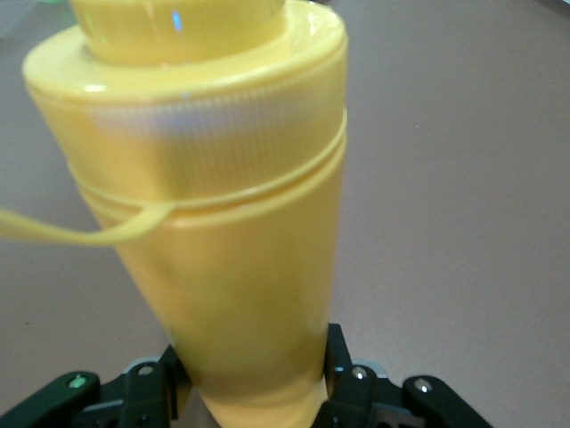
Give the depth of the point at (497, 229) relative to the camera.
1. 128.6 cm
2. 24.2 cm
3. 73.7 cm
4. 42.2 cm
2
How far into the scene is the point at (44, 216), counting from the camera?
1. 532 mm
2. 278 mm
2
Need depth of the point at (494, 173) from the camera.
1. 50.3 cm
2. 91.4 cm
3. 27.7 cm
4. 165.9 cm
3
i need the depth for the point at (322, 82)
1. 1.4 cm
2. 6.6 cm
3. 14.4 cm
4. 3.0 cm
2
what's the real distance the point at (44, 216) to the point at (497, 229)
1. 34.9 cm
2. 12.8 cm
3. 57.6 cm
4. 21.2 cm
1
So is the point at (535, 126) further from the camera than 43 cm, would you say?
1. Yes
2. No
2
